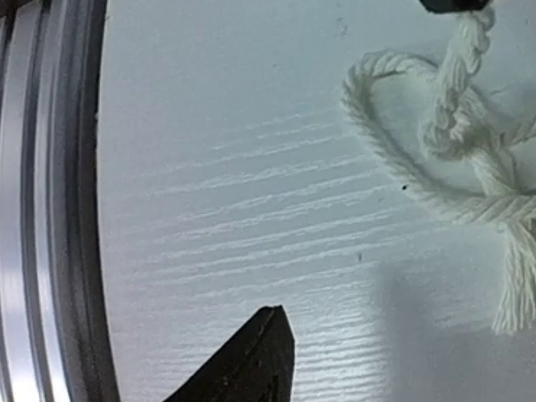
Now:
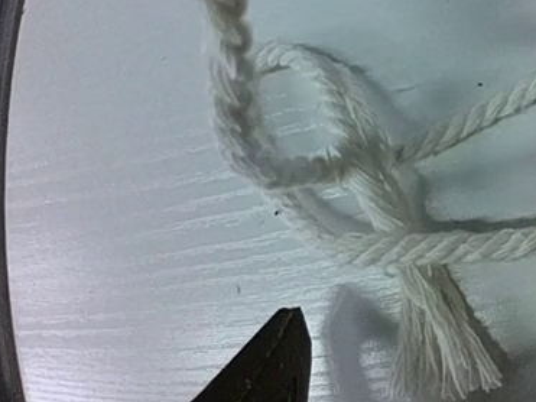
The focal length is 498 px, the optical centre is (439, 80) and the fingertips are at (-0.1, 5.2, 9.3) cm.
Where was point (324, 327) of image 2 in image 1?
[438, 281]
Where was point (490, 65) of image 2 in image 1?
out of view
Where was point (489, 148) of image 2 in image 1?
out of view
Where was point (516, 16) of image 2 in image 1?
out of view
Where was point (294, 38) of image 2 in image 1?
[403, 48]
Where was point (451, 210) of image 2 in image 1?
out of view
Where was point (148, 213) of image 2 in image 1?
[266, 198]
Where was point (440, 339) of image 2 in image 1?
out of view
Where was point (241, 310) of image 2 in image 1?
[362, 274]
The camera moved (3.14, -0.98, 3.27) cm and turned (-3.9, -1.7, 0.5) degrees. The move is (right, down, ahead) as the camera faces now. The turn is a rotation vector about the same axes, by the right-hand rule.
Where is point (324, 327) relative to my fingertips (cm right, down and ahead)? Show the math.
In image 1: (438, 281)
Lens distortion: too large to triangulate
Depth ≈ 10.4 cm
Right of the camera ≈ -2.7 cm
Down from the camera ≈ 5.7 cm
From the fingertips = (right, down, depth) - fingertips = (-2.7, 5.7, 10.4) - (-0.1, 5.2, 9.3) = (-2.6, 0.5, 1.1) cm
Would closing now pinch that exact spot? maybe
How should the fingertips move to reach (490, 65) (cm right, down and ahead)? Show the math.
In image 1: out of view, so can't triangulate
Depth ≈ 11.9 cm
Right of the camera = (x - centre x) · depth / focal length = (490 - 439) · 11.9 / 498 = 1.2 cm
Down from the camera = (y - centre y) · depth / focal length = (65 - 80) · 11.9 / 498 = -0.4 cm
From the fingertips = (right, down, depth) - fingertips = (1.2, -0.4, 11.9) - (-0.1, 5.2, 9.3) = (1.3, -5.6, 2.6) cm
Would closing now pinch that exact spot? no
